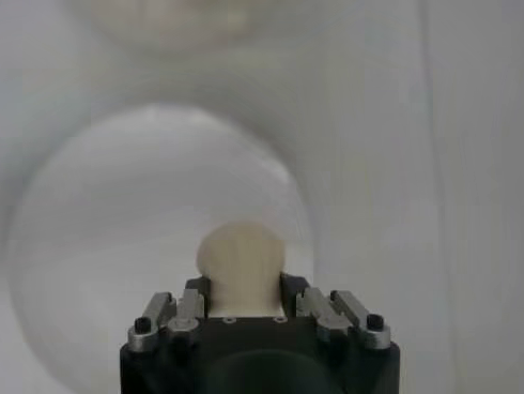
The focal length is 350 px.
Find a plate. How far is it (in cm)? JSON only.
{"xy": [122, 225], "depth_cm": 37.2}
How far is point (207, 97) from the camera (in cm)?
40.5
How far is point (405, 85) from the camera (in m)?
0.466
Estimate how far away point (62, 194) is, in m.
0.351
